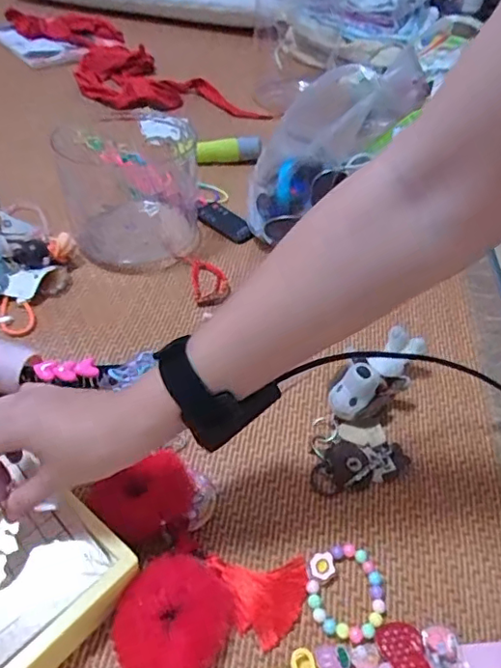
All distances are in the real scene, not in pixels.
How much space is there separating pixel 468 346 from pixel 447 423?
0.111 metres

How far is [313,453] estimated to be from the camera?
1.607ft

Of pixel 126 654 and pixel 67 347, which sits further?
pixel 67 347

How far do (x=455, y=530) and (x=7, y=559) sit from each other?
1.121 ft

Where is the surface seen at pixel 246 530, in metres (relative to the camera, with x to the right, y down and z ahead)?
(-0.003, 0.156, 0.441)

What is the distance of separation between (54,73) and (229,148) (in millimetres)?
456

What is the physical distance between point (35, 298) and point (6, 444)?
0.294 metres

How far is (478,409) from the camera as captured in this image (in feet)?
1.756

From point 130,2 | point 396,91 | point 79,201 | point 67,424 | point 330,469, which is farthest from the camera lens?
point 130,2

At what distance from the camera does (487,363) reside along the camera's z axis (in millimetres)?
582

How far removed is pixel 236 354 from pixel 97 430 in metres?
0.100

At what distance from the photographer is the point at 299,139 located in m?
0.670

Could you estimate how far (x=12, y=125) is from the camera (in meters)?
0.978

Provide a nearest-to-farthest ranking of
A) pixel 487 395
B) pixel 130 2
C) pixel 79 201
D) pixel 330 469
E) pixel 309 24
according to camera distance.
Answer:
pixel 330 469 < pixel 487 395 < pixel 79 201 < pixel 309 24 < pixel 130 2

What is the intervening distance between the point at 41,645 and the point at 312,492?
0.739 feet

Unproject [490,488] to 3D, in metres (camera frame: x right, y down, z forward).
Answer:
(0.210, 0.135, 0.480)

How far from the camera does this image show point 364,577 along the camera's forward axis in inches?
16.53

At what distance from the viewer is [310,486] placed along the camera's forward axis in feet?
1.544

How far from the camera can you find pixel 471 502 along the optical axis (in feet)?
1.545

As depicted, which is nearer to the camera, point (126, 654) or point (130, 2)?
point (126, 654)

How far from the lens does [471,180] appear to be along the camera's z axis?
0.269 meters

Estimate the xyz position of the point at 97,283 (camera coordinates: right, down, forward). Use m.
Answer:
(-0.180, -0.060, 0.648)

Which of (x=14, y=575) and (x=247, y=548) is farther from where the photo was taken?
(x=247, y=548)
